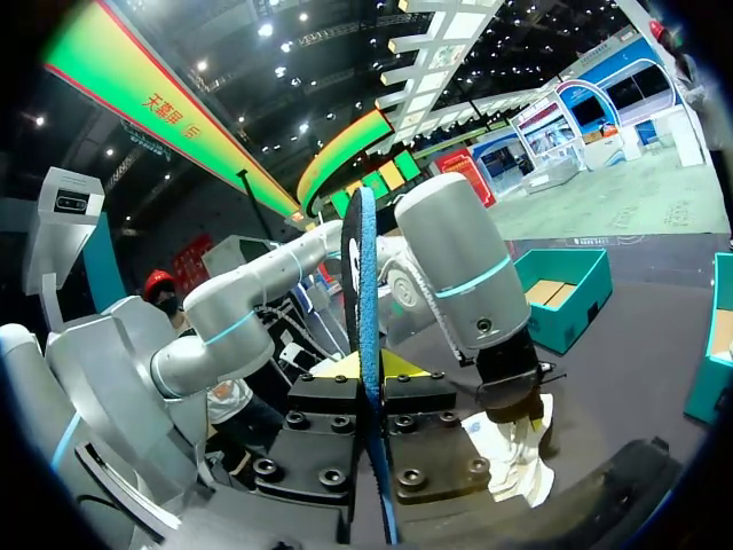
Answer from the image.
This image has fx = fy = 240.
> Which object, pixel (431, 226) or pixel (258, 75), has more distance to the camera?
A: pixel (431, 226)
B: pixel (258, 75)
B
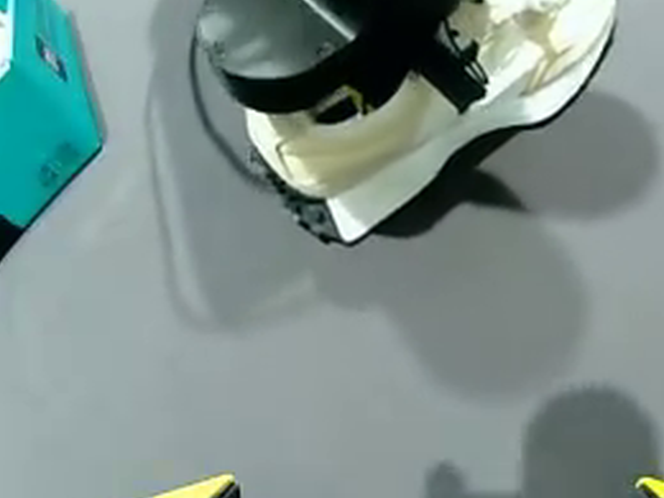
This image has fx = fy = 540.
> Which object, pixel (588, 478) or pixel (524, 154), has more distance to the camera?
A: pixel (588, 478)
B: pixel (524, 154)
B
